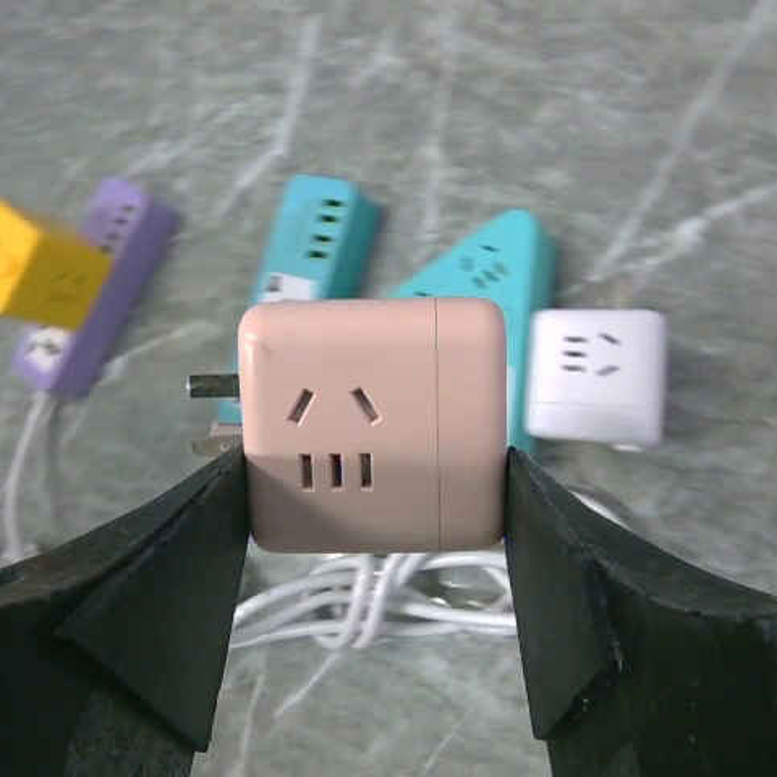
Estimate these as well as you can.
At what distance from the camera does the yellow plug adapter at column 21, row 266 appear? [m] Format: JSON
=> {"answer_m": 0.381}
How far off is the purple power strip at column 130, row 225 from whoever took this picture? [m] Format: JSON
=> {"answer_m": 0.432}
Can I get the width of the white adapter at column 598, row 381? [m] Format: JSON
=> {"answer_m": 0.057}
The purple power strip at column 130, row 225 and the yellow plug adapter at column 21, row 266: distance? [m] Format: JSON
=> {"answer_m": 0.077}
